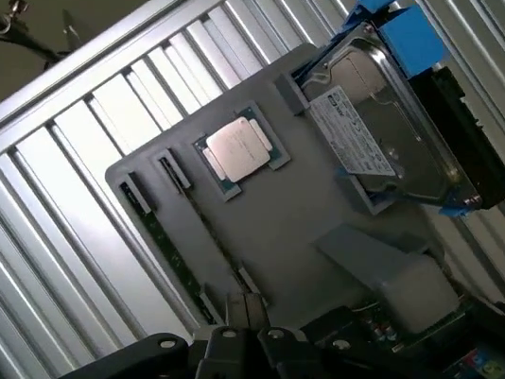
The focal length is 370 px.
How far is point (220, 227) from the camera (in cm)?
30.9
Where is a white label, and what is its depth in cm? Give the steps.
Position in the image: (344, 130)
Opposite edges: (321, 94), (372, 174)
Size in pixels = √((372 − 321)² + (174 − 94)²) = 95 px
Physical size ≈ 6.2 cm
Distance from the camera = focal length × physical size / size in pixels = 370 × 6.2 / 95 = 24.1 cm
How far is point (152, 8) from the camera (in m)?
0.315
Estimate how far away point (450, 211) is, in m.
0.186
